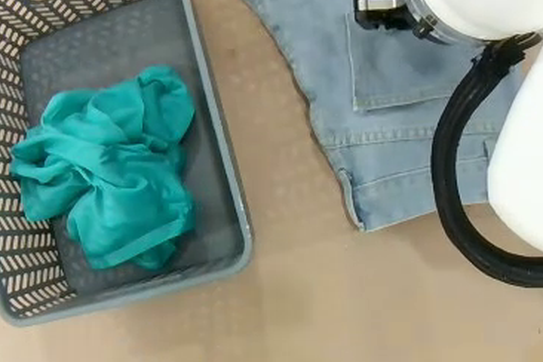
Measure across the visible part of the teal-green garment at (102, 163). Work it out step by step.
Real size ≈ 16.1 cm
Edges: (102, 89), (102, 267)
Size in the image = 267 − 89 = 178 px
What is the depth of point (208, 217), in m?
0.517
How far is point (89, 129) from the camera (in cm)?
40.5
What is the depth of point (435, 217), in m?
0.505
